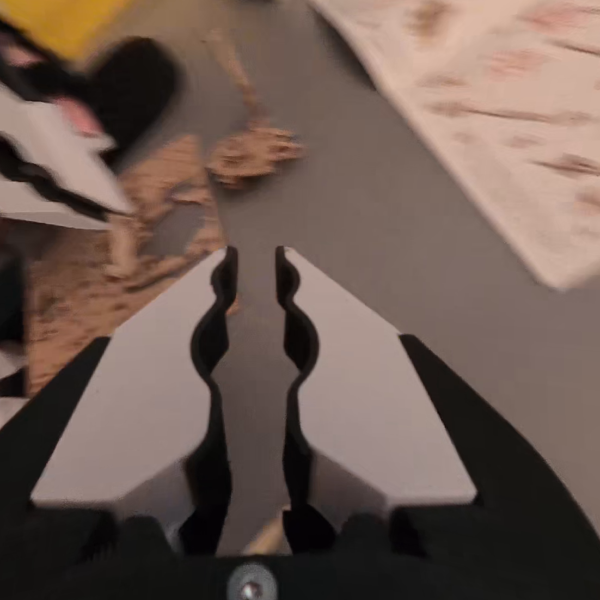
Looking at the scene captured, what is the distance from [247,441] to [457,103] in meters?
0.221

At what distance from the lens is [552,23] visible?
0.247 m

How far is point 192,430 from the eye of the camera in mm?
73

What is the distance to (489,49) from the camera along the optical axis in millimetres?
256

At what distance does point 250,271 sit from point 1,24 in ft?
0.703

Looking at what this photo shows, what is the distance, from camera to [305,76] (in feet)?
1.023

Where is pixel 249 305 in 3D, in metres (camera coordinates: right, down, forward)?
(-0.032, 0.003, 0.265)

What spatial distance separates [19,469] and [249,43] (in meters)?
0.371

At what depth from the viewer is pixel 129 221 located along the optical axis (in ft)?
1.086

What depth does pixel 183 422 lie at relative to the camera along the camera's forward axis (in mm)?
74

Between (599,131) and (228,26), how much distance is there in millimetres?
297

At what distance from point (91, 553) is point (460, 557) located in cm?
4.9

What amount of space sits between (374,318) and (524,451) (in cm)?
3.9

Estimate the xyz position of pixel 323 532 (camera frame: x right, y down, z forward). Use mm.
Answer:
(9, 108, 209)

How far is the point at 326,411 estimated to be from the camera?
0.079m

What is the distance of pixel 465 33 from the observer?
26.2 centimetres

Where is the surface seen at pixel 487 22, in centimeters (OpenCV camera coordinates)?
(10.6, -16.0, 26.0)

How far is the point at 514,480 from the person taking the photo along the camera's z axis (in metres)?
0.070
